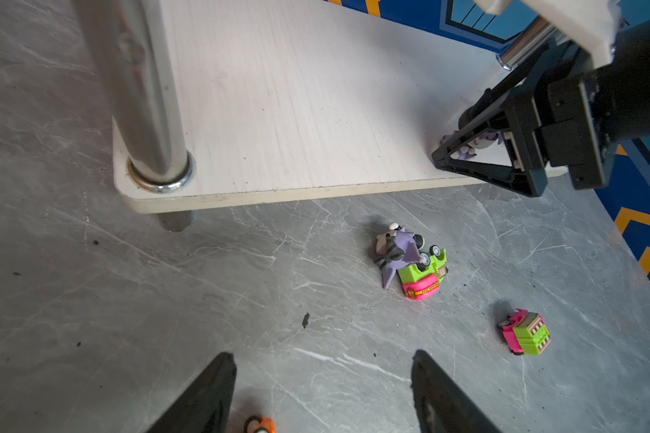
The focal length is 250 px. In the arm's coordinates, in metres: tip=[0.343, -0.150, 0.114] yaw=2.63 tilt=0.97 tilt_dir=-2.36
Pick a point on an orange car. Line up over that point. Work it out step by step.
Orange car: at (263, 427)
Where the gripper would land: (265, 361)
Error right in the image ≈ -0.003 m
Error up in the image ≈ -0.031 m
Image right, in the arm's axes = (cos(yaw), sin(yaw)) = (cos(2.63), sin(2.63)) = (-0.872, 0.490)
Image up, in the arm's axes = (-sin(yaw), cos(yaw)) = (-0.490, -0.872)
Move = error right · image right + error up · image up = -0.003 · (-0.872, 0.490) + (-0.031) · (-0.490, -0.872) = (0.018, 0.026) m
Target = tip + move = (0.343, -0.150) + (0.018, 0.026) = (0.361, -0.124) m
Length of the move = √(0.018² + 0.026²) = 0.032 m
Lined up already (within 0.02 m)? 0.032 ≥ 0.02, so no
